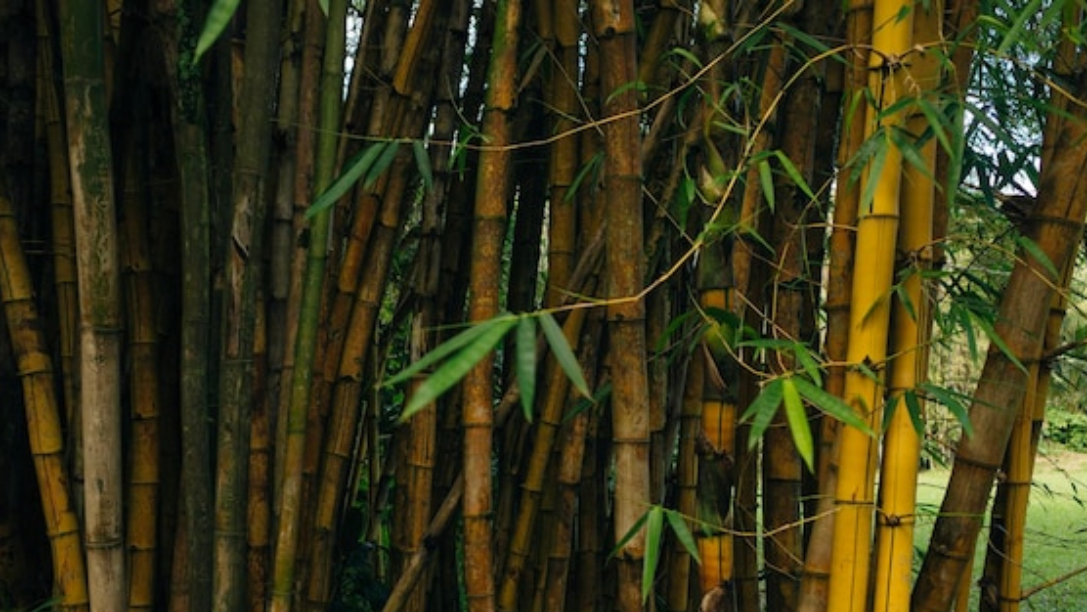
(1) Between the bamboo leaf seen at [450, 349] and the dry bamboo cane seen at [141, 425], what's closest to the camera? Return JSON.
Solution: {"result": "bamboo leaf"}
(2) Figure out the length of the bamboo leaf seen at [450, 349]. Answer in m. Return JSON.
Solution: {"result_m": 0.24}
